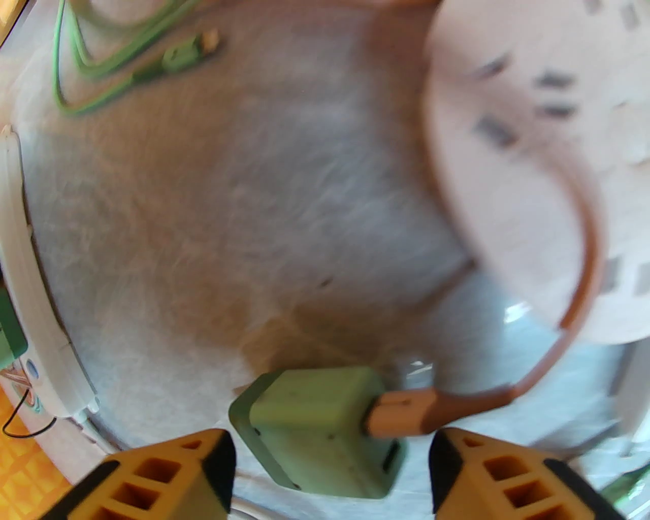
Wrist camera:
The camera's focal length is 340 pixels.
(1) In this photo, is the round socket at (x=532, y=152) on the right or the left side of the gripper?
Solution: Right.
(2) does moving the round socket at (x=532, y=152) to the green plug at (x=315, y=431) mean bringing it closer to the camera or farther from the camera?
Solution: Farther.
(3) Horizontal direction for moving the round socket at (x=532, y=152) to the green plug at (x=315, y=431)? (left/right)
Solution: Left.
